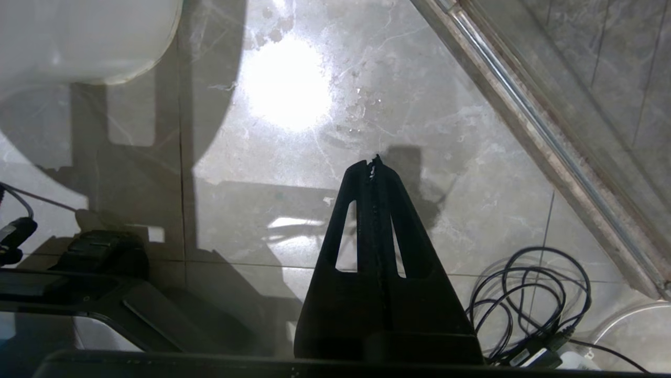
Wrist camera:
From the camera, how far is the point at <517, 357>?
52.5 centimeters
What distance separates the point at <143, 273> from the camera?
51.3 centimeters
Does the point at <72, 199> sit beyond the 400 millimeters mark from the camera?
yes
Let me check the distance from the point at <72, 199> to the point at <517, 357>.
74.2 centimeters
